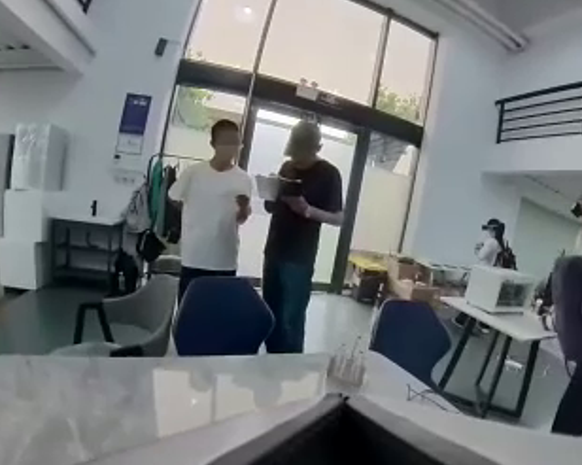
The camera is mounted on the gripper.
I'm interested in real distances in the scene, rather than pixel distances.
Quick check: how far is the spot at (274, 21) from the spot at (350, 208)? -> approx. 2.79 m
How far off is the spot at (123, 439) from whoever took this picture? -> approx. 0.42 m
i need the depth for the spot at (112, 435) -> approx. 0.42 m
What is the distance between the camera and the spot at (212, 275)? -> approx. 1.75 m
How far away from the viewer does the spot at (350, 208) sit? -> approx. 4.05 m
